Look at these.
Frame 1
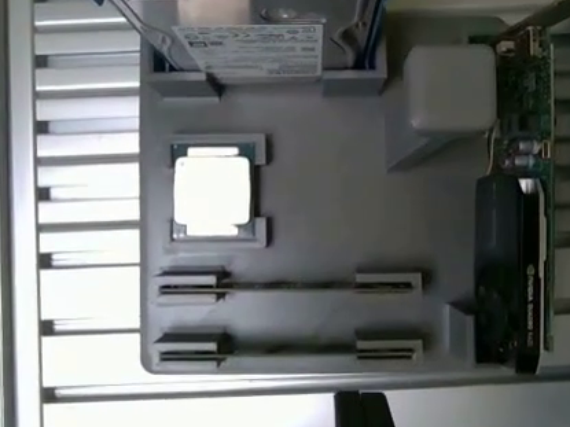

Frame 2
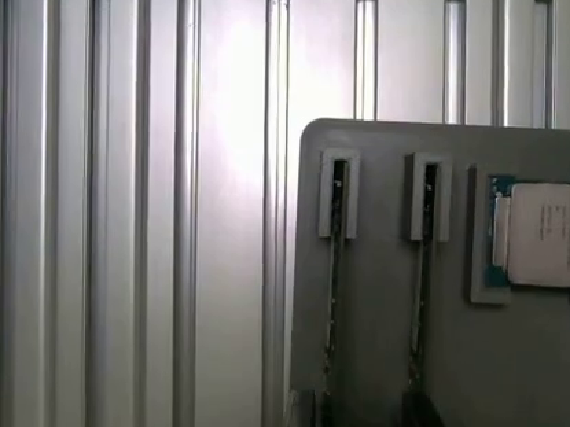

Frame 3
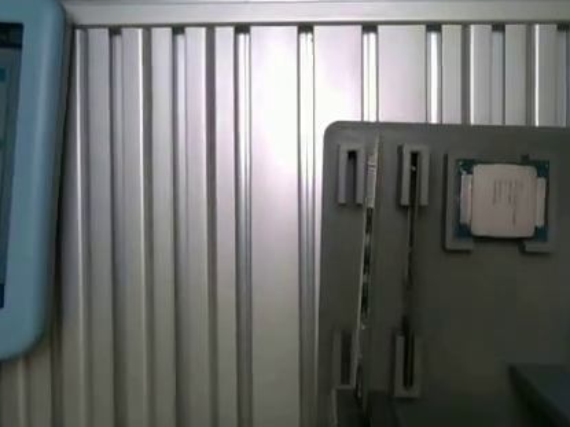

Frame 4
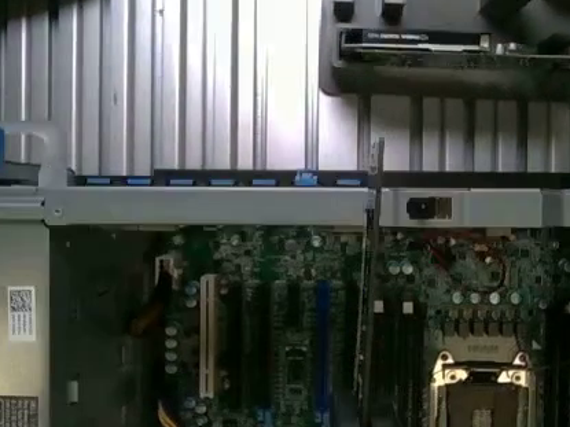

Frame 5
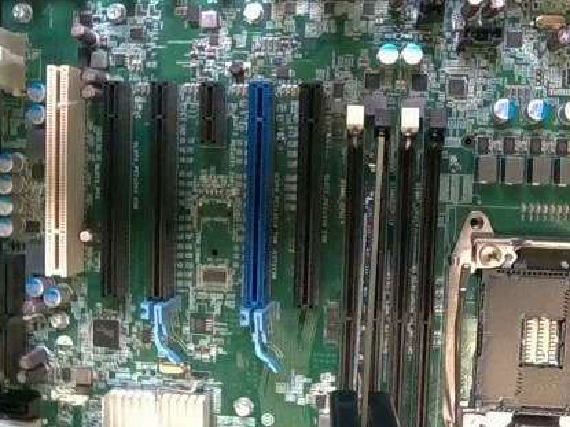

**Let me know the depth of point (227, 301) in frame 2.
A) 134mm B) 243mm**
B) 243mm

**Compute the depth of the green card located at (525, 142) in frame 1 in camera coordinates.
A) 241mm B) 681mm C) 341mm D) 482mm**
A) 241mm

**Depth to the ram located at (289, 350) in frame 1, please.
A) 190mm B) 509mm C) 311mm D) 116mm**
C) 311mm

